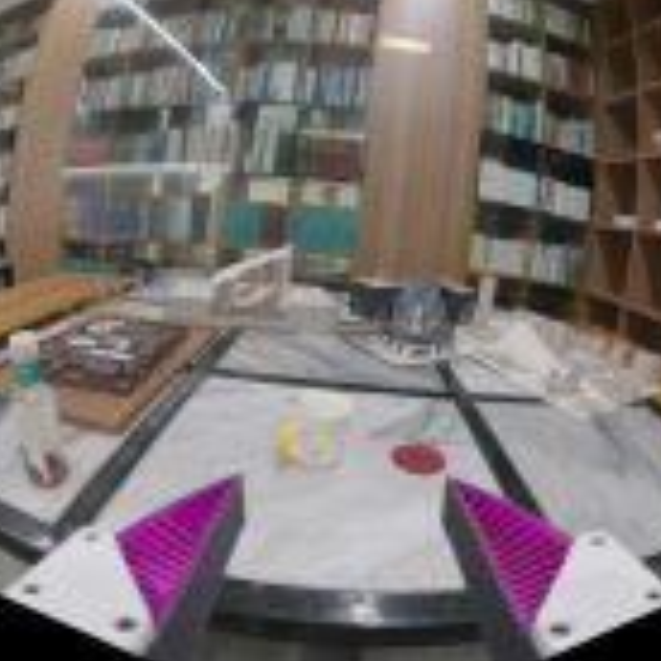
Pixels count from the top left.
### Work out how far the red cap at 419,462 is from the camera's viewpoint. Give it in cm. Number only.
63.7

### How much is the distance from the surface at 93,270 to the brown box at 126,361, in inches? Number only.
98.4

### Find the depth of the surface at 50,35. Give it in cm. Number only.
222.5

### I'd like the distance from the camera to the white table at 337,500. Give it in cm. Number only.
53.1

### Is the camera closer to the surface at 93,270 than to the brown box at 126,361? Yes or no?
No.

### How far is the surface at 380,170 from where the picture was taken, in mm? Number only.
2550

